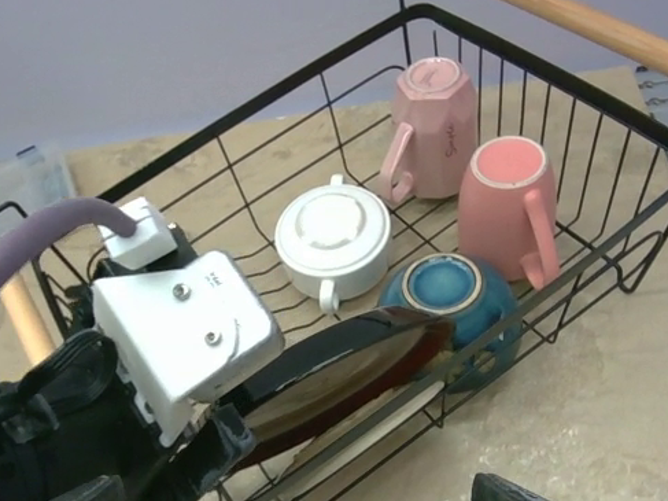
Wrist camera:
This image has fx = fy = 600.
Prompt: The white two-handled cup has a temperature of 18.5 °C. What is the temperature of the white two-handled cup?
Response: The white two-handled cup is at 18.5 °C.

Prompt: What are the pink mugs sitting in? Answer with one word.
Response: Basket

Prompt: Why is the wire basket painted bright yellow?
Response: It's black, not yellow.

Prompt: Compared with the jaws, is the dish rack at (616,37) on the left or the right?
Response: Right.

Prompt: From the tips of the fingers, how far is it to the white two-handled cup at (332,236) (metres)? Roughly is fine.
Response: 0.40 m.

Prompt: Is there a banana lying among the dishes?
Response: No, there is no banana among the dishes.

